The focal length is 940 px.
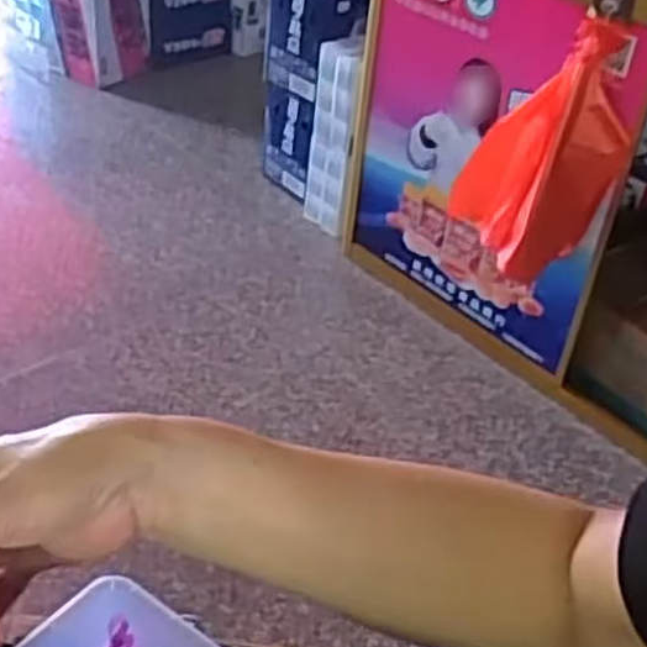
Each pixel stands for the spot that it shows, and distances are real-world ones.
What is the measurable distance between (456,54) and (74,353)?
0.863 meters

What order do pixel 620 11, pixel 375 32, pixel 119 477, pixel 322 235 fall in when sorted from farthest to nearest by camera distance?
pixel 322 235 → pixel 375 32 → pixel 620 11 → pixel 119 477

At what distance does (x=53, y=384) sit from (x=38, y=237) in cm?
56.3

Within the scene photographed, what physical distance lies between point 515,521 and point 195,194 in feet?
6.330

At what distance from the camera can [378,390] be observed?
1.708m

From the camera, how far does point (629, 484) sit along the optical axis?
63.74 inches

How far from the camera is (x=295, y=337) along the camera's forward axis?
1.818 m

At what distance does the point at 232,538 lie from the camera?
0.405 m

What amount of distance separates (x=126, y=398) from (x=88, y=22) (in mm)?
1509

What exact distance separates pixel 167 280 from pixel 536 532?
5.250 ft

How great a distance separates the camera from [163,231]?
6.961ft

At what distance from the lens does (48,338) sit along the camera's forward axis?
5.675ft

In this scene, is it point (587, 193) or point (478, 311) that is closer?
point (587, 193)

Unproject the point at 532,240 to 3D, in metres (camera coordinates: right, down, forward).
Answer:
(0.347, -0.139, 1.584)

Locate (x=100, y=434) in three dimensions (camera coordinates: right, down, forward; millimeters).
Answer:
(-90, 45, 379)

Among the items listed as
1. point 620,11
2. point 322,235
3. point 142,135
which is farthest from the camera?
point 142,135

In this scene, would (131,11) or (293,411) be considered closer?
(293,411)

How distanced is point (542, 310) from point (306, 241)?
638 millimetres

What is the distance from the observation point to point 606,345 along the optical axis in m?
1.714

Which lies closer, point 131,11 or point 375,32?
point 375,32

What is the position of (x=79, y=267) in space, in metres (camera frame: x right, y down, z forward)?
(-0.519, -0.120, 1.982)

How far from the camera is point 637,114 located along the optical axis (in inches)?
57.32

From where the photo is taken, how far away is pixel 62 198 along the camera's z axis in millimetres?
2236
